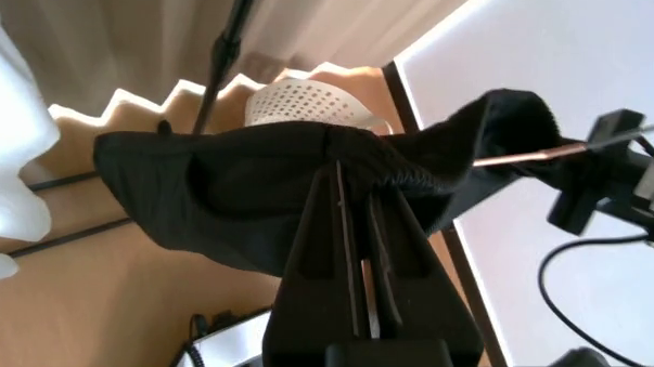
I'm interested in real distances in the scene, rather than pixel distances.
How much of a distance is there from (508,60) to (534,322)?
96.9cm

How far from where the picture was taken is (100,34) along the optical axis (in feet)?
2.589

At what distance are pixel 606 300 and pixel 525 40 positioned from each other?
0.859 meters

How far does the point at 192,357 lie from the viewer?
2.577 ft

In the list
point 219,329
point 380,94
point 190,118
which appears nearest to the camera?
point 219,329

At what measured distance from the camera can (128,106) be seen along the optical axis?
112.3cm

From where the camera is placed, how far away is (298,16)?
1018 mm

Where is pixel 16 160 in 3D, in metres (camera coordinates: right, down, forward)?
(-0.597, -0.044, 0.661)

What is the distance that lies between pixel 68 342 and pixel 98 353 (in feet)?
0.259

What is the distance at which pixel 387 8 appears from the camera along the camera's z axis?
43.81 inches

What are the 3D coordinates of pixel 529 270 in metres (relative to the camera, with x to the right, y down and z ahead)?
(0.758, 0.324, 1.294)

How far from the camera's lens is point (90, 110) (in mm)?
1002

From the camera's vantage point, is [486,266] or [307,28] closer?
[307,28]

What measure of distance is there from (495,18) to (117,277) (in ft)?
4.731

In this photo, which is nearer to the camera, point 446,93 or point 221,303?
point 221,303

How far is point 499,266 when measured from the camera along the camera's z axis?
1.399 metres

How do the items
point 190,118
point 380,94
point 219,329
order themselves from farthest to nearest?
point 380,94 → point 190,118 → point 219,329

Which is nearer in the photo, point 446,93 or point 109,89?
point 109,89

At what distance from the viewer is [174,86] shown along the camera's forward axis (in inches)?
44.67

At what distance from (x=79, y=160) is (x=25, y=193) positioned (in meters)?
0.422

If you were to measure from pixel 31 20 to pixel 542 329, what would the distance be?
1697mm

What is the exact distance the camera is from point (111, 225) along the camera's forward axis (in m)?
1.032

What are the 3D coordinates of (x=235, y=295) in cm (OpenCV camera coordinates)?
(-29.2, 35.9, 111.7)
